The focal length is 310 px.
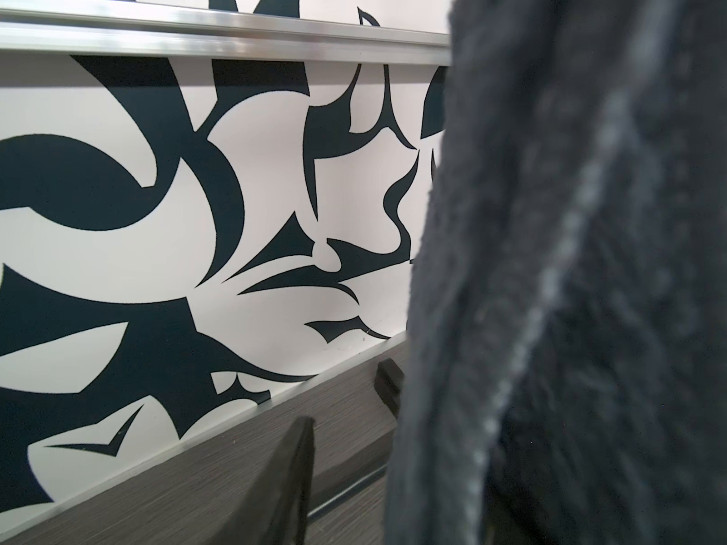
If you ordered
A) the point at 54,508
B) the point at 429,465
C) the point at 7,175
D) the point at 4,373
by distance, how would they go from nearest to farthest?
the point at 429,465, the point at 7,175, the point at 4,373, the point at 54,508

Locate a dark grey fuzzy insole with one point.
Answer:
[580, 282]

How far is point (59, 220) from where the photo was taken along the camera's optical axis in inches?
10.05

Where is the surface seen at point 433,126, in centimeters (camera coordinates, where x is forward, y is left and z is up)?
(43.2, -10.2, 19.7)

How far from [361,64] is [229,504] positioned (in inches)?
18.61

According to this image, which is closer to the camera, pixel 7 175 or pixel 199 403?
pixel 7 175

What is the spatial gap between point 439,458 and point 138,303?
350 mm

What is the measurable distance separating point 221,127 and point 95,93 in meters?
0.09

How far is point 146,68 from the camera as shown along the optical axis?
24.4cm

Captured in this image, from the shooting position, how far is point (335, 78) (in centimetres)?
33.0

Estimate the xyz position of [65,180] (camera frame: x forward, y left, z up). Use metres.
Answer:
(0.247, 0.245, 0.071)

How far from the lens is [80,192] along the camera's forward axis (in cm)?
25.5

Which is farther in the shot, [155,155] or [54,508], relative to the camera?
[54,508]

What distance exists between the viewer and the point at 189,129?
278mm

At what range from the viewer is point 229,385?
0.41 m

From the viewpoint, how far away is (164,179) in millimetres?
284

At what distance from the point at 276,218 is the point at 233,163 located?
0.242 ft

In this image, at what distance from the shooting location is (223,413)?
422 mm
